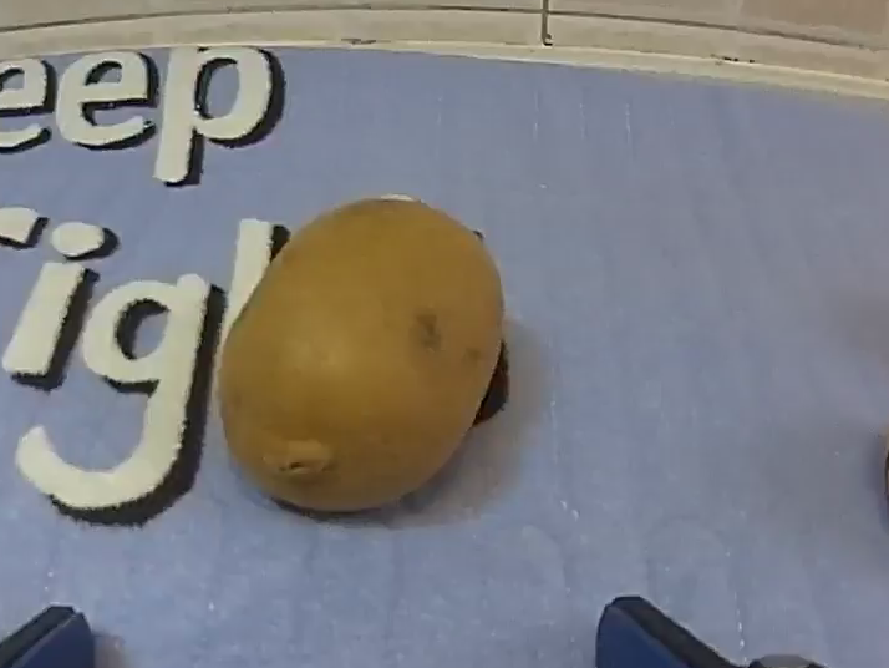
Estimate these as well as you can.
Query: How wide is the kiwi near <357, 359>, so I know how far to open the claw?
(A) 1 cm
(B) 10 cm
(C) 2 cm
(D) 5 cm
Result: (D)
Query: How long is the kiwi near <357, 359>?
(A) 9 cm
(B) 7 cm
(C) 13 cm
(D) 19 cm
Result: (B)
